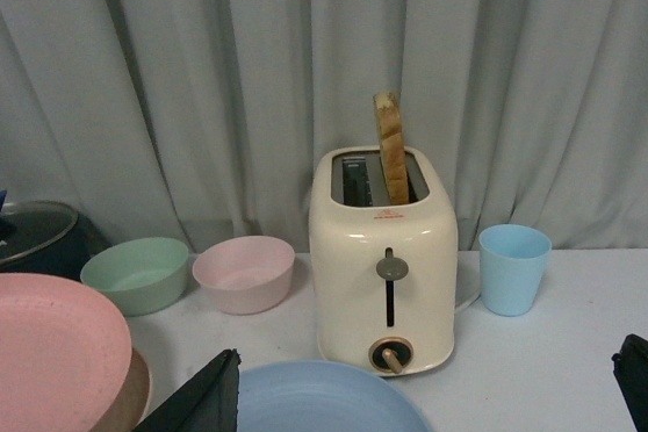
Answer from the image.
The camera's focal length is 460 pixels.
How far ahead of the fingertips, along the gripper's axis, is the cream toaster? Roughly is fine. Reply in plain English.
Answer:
For the fingertips to be even with the cream toaster, the arm must advance 24 cm.
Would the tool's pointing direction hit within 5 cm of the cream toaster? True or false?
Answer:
False
